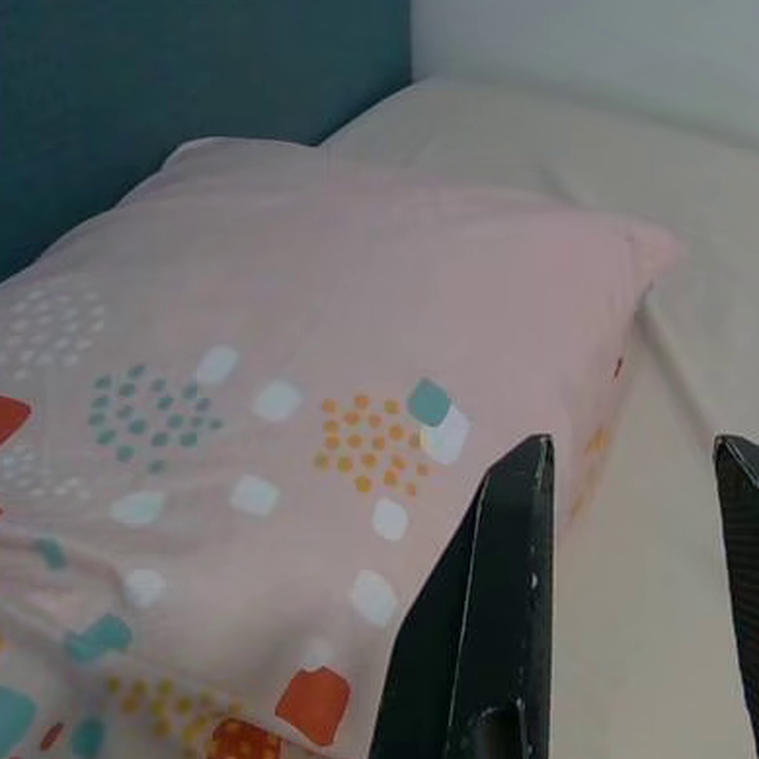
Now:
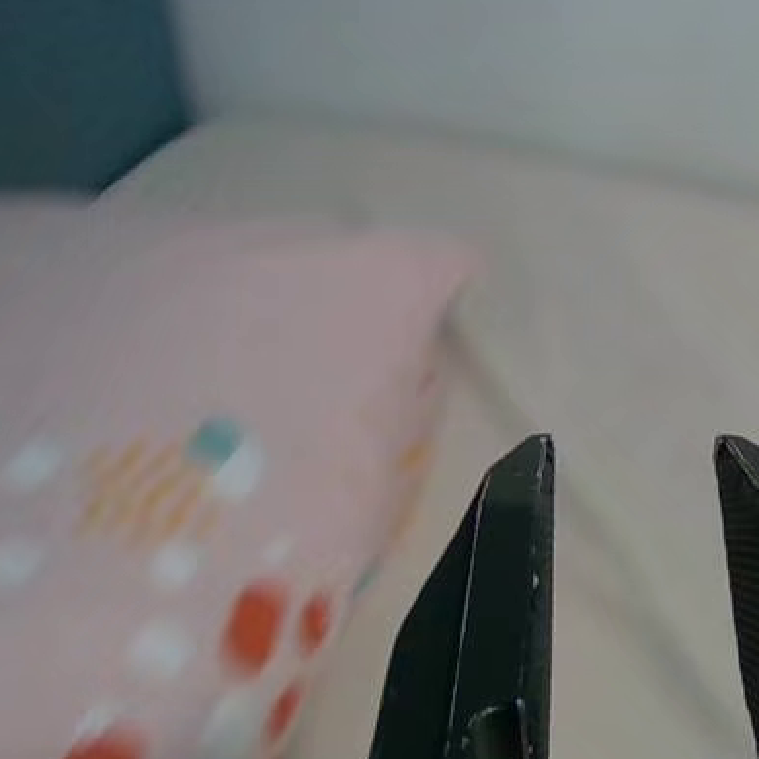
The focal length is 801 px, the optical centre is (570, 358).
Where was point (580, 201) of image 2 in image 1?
out of view
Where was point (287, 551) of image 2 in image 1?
hidden
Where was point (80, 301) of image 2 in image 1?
[321, 249]
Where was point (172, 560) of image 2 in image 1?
[387, 513]
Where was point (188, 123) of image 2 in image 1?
[411, 80]
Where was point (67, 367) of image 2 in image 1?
[307, 312]
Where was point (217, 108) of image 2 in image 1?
[435, 67]
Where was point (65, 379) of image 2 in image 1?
[305, 323]
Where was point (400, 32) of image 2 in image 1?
[624, 6]
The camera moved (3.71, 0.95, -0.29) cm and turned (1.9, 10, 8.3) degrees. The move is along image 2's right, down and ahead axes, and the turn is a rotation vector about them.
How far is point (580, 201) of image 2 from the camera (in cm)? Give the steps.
Same point in image 1: out of view, so can't triangulate
Depth ≈ 83.0 cm
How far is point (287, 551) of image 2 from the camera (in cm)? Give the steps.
Same point in image 1: hidden, so can't triangulate
Depth ≈ 36.3 cm
